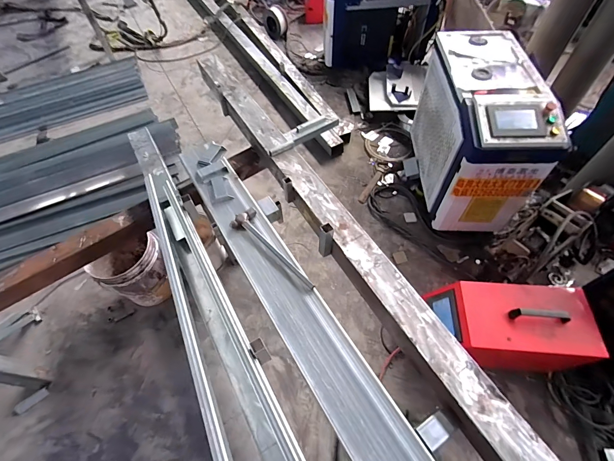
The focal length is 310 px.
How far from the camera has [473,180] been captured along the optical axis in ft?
4.492

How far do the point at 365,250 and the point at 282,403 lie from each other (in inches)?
34.21

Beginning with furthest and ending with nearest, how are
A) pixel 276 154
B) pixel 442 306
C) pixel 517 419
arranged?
pixel 442 306, pixel 276 154, pixel 517 419

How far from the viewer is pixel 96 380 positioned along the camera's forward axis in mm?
1442

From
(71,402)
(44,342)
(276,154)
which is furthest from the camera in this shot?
(44,342)

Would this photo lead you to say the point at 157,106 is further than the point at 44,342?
Yes

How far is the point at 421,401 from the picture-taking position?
1.315 meters

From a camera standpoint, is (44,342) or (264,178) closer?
(44,342)

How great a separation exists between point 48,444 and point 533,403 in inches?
81.56

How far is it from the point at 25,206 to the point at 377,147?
233.7cm

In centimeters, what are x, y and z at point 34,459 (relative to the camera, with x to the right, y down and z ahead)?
(-112.5, 94.4, 128.8)

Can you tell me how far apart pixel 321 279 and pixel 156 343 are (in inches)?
34.87

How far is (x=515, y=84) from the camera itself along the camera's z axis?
1.321m

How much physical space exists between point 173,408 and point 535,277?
5.764ft

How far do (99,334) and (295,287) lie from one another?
4.124 ft

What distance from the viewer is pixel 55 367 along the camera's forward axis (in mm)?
1494

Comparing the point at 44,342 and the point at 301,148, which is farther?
the point at 301,148

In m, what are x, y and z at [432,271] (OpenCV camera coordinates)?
(0.653, 0.216, 1.624)

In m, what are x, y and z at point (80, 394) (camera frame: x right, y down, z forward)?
(-1.037, 0.749, 1.425)

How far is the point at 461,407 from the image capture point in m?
0.690

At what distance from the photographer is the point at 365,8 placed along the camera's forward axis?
221.7 centimetres

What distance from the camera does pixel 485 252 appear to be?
1644mm

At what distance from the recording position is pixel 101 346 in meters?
1.519
